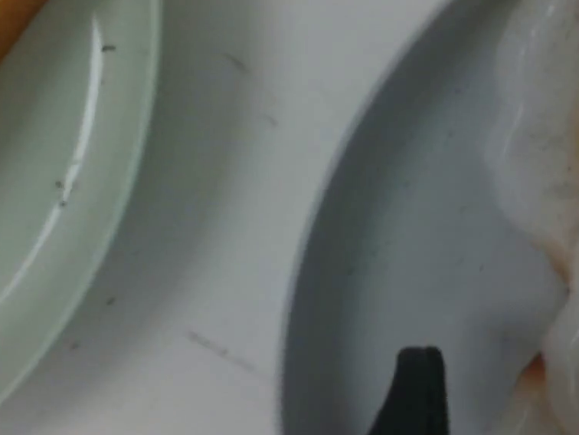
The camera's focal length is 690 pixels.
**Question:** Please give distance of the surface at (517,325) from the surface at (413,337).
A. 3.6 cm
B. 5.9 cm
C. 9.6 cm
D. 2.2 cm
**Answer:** D

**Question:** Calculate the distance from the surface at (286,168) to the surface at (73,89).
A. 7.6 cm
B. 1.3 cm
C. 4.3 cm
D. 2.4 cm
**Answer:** C

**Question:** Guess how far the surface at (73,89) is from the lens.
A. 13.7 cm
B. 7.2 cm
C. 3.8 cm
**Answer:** A

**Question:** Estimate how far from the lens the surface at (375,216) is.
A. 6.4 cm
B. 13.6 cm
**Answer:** B

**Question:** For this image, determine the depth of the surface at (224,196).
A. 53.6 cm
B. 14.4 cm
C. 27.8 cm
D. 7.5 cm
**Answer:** B

